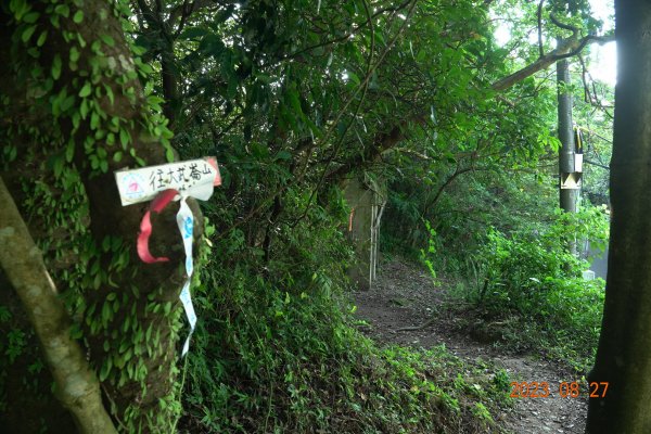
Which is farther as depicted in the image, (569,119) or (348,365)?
(569,119)

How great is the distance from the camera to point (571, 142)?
8180mm

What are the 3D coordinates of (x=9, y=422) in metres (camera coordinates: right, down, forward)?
(-1.22, 0.79, 1.94)

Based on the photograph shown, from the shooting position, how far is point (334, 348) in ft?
13.1

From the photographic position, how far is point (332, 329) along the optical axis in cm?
409

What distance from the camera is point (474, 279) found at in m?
8.87

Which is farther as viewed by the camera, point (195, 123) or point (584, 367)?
point (584, 367)

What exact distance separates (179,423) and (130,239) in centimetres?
182

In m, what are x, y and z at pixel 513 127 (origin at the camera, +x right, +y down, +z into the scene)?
(1.88, -0.89, 5.04)

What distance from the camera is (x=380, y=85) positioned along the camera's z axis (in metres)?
3.84

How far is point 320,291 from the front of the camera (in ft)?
13.8

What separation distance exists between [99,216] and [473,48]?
128 inches

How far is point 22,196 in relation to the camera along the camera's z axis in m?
1.89

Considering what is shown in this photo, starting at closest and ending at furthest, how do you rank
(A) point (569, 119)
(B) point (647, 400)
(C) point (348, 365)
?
(B) point (647, 400)
(C) point (348, 365)
(A) point (569, 119)

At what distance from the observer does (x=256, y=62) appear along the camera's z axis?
251 centimetres

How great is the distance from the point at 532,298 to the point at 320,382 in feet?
13.5

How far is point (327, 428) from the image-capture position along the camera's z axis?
3.34 m

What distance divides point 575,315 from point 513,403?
224 cm

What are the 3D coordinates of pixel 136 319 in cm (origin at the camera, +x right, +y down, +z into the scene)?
(-55, 30, 147)

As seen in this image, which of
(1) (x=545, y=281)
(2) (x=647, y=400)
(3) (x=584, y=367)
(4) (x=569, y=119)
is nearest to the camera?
(2) (x=647, y=400)

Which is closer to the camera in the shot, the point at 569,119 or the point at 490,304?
the point at 490,304

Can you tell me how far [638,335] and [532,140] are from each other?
263cm

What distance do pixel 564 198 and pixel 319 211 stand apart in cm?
568
